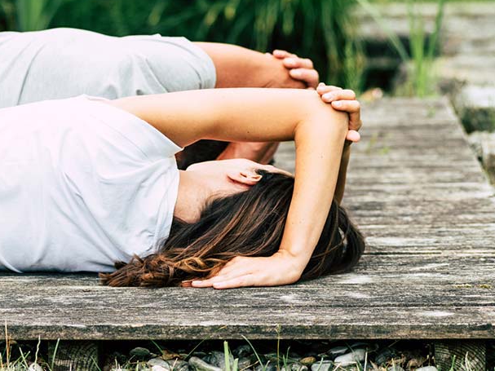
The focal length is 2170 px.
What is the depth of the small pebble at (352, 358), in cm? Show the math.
Edges: (335, 364), (367, 352)
Physical size ≈ 5.5 cm
Apparent size = √((367 − 335)² + (364 − 352)²) = 34 px
Depth = focal length × physical size ÷ apparent size = 2170 × 5.5 ÷ 34 = 351.0 cm
